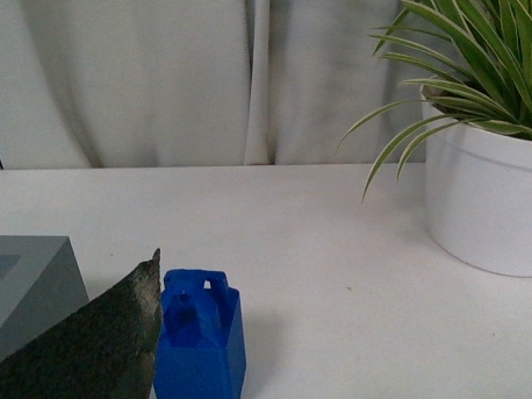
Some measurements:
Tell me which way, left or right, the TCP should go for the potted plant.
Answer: Right, as far as I can tell.
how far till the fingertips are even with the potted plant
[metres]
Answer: Approximately 0.224 metres.
